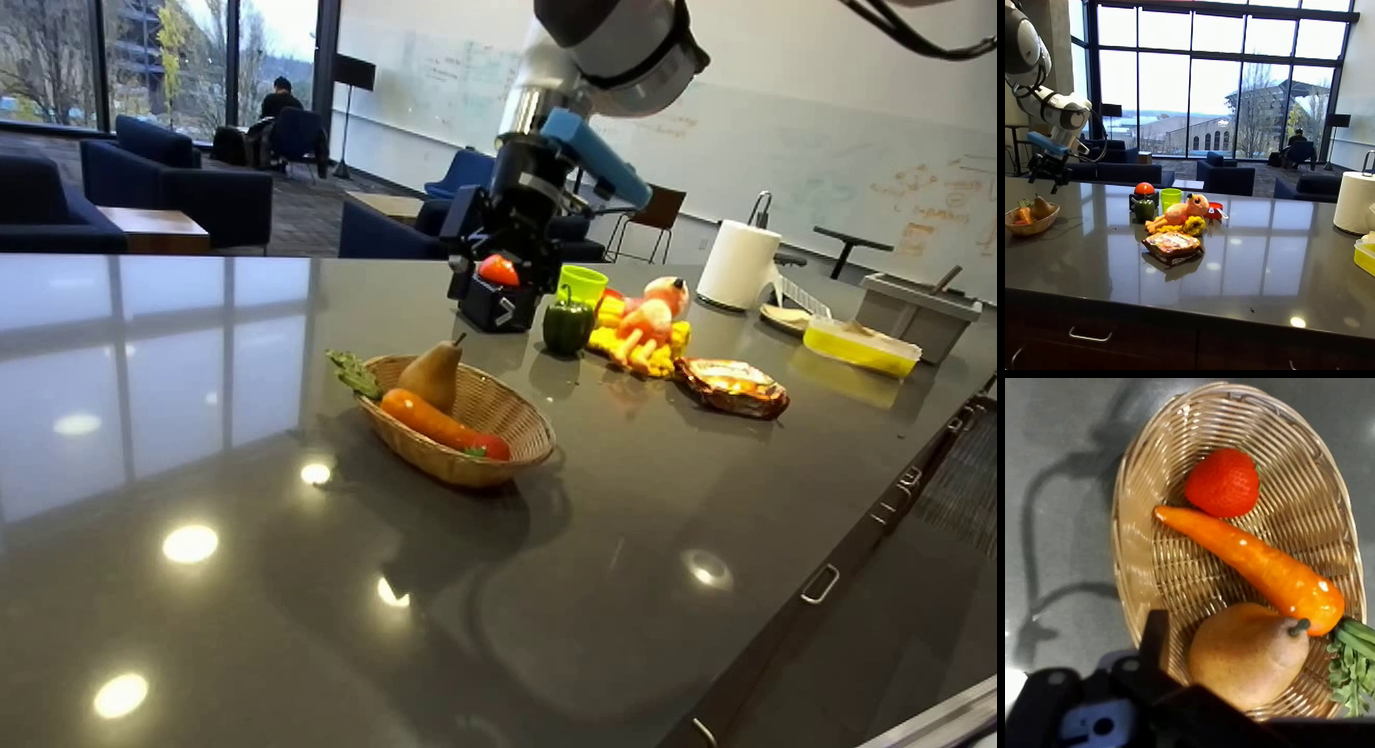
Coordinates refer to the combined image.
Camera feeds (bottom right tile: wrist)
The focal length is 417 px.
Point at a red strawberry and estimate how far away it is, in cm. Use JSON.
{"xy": [1223, 483], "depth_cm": 25.6}
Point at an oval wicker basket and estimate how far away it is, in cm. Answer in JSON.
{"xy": [1134, 544], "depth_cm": 25.2}
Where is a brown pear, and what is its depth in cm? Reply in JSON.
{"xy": [1240, 657], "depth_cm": 22.7}
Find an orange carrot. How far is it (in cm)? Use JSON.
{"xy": [1252, 560], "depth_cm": 27.0}
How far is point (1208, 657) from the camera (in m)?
0.247
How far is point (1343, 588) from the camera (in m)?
0.288
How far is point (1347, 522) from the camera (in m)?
0.276
